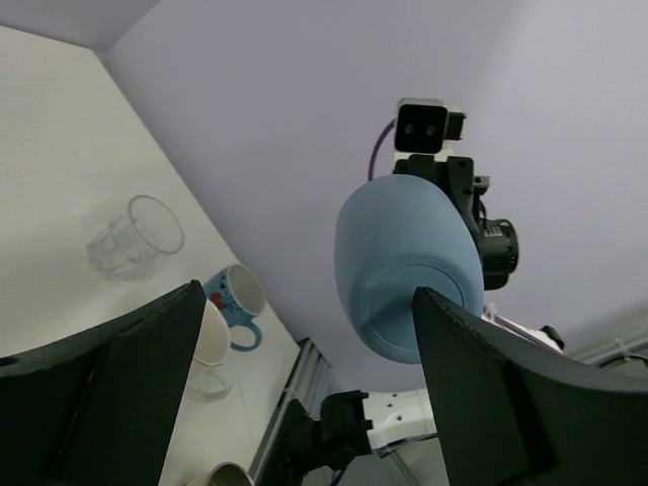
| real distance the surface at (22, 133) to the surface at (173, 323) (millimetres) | 521 |
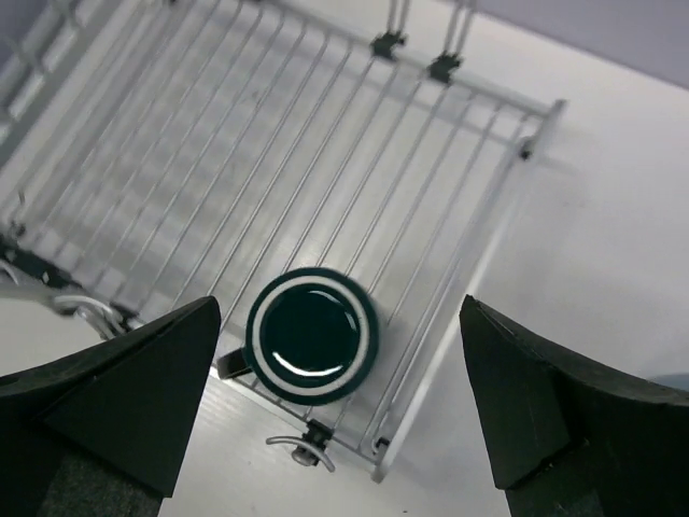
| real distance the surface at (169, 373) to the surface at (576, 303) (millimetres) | 352 |
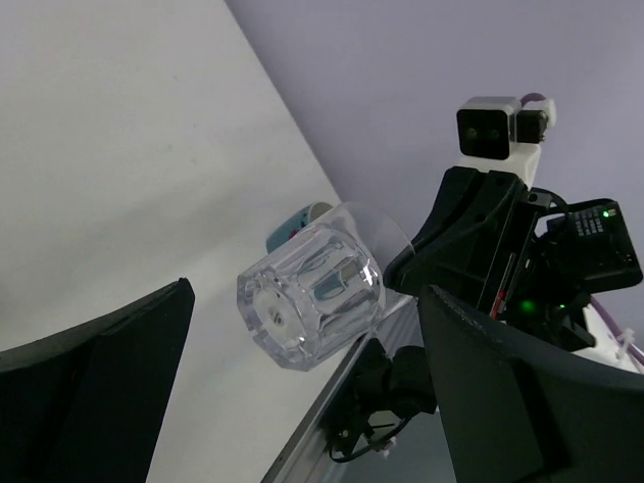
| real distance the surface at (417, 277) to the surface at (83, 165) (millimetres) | 384 |
